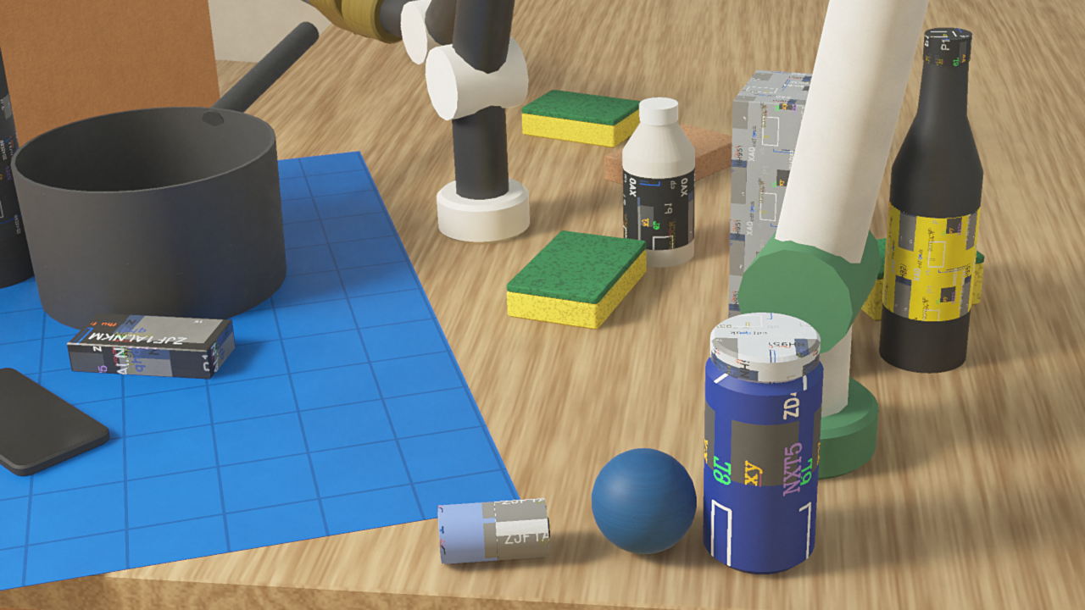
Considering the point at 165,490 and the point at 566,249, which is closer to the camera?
the point at 165,490

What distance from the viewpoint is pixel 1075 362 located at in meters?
1.08

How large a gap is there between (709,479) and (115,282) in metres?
0.51

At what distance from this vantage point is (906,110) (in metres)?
1.58

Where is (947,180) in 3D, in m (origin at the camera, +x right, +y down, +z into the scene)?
(0.263, -0.081, 1.010)

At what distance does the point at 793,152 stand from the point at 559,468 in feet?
0.83

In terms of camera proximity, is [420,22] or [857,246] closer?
[857,246]

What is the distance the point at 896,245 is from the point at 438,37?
22.38 inches

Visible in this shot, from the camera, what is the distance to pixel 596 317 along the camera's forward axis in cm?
114.1

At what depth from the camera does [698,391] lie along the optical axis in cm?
105.6

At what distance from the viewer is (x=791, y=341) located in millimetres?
818

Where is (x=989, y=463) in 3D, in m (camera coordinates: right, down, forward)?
(0.277, 0.098, 0.961)

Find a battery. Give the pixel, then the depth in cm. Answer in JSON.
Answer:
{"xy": [493, 531], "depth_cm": 86.3}

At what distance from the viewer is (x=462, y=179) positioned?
4.253ft

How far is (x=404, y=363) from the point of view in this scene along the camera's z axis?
3.628ft

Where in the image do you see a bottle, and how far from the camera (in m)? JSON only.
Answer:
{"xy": [933, 218], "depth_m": 1.021}

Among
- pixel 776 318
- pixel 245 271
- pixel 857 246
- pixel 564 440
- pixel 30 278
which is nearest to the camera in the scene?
pixel 776 318

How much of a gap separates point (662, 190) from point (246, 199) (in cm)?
32.1

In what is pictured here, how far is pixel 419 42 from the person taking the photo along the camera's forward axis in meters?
1.49
